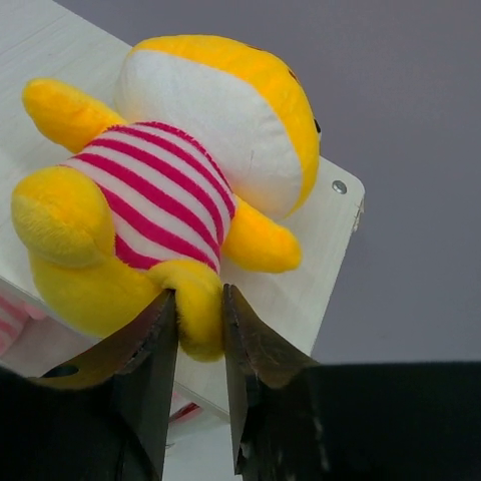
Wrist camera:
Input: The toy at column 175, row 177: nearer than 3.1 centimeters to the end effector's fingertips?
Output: no
